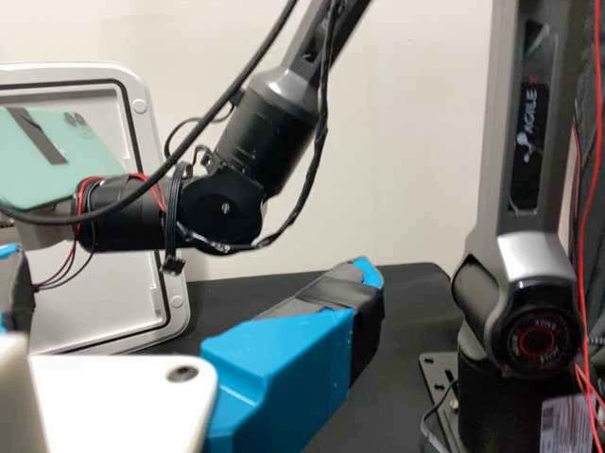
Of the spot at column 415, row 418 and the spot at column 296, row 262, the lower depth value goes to the spot at column 415, row 418.
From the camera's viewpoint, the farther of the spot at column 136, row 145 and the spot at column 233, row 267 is the spot at column 233, row 267.
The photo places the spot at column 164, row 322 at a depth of 56.8 centimetres.
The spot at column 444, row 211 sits 72.7 centimetres from the camera.
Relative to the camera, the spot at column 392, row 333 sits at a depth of 53.3 centimetres.
